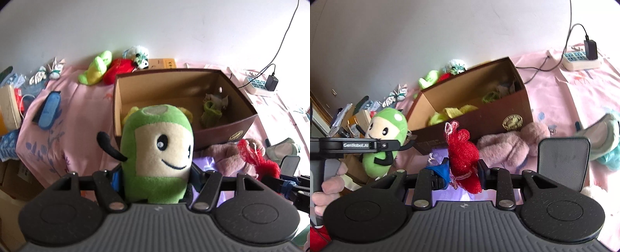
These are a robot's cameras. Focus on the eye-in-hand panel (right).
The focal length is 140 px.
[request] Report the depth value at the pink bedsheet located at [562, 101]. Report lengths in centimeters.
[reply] Approximately 31.9 centimeters.
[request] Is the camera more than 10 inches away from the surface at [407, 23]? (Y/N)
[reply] Y.
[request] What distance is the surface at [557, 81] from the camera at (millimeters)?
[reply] Approximately 370 millimeters.
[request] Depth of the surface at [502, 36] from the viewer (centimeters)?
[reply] Approximately 54.9 centimeters.
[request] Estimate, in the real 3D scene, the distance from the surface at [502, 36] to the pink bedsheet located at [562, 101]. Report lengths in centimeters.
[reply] Approximately 42.1 centimeters.
